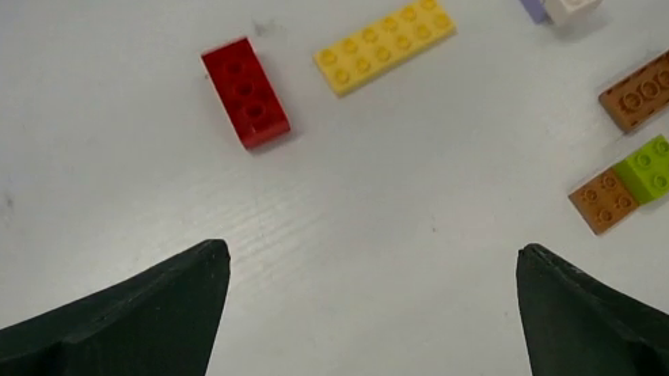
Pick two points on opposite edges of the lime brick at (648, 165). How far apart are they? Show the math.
Actual size ≈ 3.1 cm
Endpoints: (638, 150), (667, 193)
Size in pixels = √((667 − 638)² + (193 − 150)²) = 52 px
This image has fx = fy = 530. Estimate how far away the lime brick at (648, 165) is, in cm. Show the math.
Depth = focal length × actual size / size in pixels = 530 × 3.1 / 52 = 31.6 cm
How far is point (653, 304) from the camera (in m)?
0.34
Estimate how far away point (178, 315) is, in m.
0.12
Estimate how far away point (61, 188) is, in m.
0.33
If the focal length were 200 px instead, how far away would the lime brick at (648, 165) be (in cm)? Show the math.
Depth = focal length × actual size / size in pixels = 200 × 3.1 / 52 = 11.9 cm
